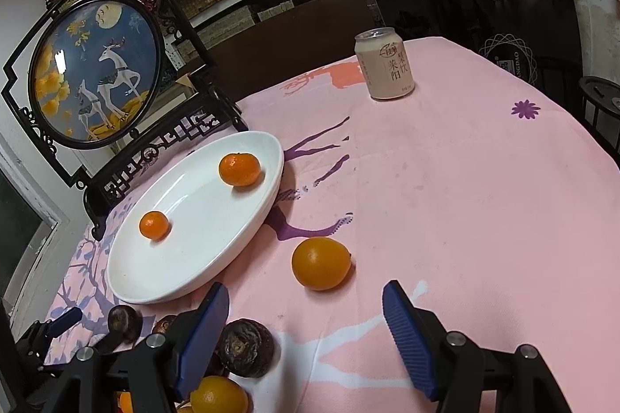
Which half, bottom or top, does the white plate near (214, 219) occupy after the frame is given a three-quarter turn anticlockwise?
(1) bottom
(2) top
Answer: 2
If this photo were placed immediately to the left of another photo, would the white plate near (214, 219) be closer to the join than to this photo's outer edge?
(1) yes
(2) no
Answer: 2
